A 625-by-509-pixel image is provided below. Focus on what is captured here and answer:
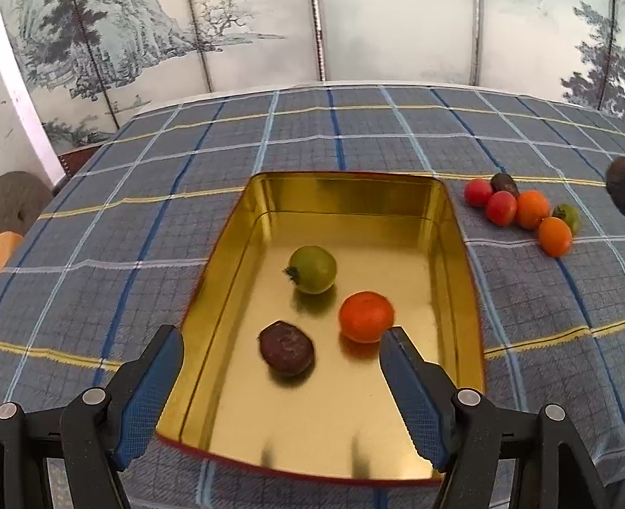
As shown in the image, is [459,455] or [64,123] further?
[64,123]

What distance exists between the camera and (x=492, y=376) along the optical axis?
0.19 metres

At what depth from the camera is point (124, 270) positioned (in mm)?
285

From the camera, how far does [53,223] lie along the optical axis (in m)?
0.35

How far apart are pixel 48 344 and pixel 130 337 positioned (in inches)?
3.76

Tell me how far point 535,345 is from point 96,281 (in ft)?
1.30

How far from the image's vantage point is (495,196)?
0.28 m

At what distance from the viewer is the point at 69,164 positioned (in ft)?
4.42

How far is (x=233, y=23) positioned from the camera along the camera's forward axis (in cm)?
87.4

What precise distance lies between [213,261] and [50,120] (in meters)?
1.67

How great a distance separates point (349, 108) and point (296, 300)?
1.264 feet

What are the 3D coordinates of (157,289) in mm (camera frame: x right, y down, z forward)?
(-137, 32, 267)

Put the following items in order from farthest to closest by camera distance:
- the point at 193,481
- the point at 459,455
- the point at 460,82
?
the point at 460,82 → the point at 193,481 → the point at 459,455

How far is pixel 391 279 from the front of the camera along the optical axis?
0.852 ft

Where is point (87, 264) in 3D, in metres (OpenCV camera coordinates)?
(-0.241, 0.013, 0.292)

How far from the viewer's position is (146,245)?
0.31 meters

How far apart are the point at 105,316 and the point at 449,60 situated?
1066mm

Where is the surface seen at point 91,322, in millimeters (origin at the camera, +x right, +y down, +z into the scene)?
(-196, 64, 242)

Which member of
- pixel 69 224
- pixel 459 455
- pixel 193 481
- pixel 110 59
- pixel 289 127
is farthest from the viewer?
pixel 110 59

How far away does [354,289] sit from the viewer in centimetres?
25.6

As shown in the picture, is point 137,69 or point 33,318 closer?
point 33,318

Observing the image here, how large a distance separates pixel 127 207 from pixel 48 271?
0.13 meters
